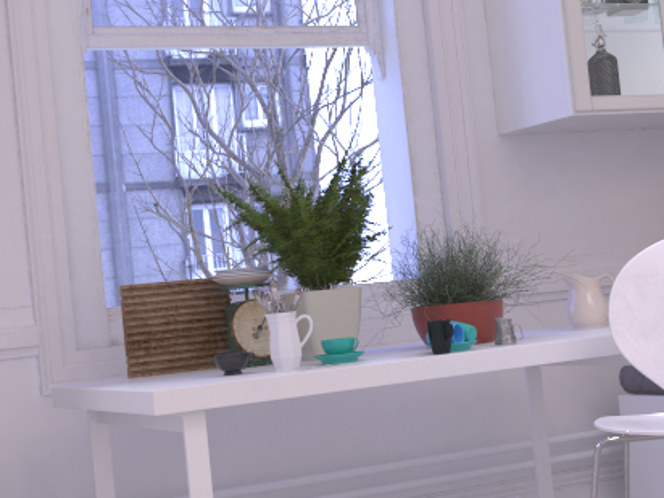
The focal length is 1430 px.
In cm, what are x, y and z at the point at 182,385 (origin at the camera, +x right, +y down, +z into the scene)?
(-31, 29, 299)

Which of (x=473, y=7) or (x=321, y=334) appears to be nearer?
(x=321, y=334)

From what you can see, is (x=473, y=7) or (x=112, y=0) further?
(x=473, y=7)

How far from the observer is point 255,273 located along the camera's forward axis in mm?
3607

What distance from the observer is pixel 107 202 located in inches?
293

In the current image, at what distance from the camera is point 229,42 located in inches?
169

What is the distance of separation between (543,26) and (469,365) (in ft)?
4.74

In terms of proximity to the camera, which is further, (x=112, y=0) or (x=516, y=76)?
(x=516, y=76)

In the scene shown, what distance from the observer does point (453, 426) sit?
4396 mm

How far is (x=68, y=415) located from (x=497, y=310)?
46.7 inches

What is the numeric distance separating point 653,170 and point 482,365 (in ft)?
5.97

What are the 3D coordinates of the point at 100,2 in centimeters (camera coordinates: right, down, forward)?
(-67, -72, 413)

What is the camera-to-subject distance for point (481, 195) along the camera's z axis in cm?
448

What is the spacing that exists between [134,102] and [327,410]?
3718 mm

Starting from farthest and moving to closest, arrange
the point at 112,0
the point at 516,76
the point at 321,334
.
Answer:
the point at 516,76 → the point at 112,0 → the point at 321,334

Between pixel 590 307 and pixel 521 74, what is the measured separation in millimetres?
891

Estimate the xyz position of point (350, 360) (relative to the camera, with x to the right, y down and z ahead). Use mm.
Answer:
(43, 257, 3310)

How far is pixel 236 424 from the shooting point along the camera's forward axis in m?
4.07

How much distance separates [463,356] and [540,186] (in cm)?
149

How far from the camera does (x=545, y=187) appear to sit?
4.62m

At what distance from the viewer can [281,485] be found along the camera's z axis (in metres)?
4.04

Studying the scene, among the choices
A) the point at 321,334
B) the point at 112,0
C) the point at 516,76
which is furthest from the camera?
the point at 516,76

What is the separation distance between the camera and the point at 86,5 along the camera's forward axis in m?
4.10
